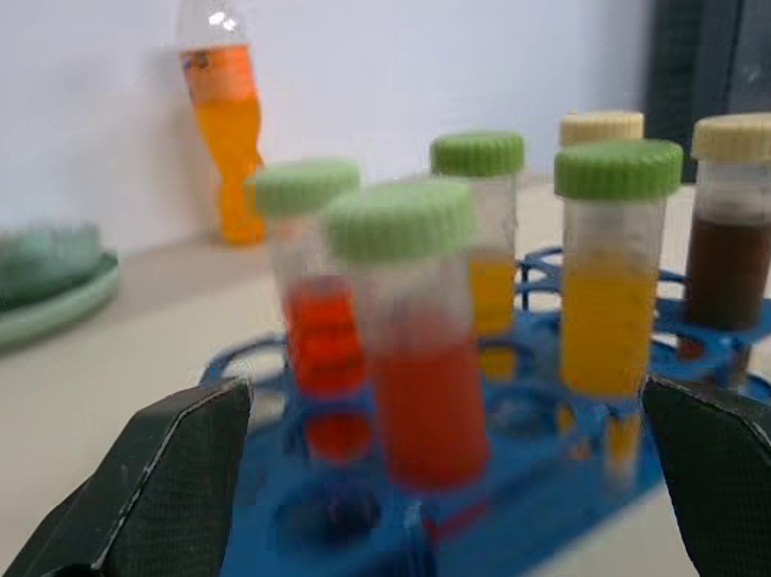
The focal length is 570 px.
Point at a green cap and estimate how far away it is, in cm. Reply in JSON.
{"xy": [620, 168], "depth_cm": 15.1}
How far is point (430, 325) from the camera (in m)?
0.134
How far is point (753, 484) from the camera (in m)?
0.070
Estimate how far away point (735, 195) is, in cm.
19.2
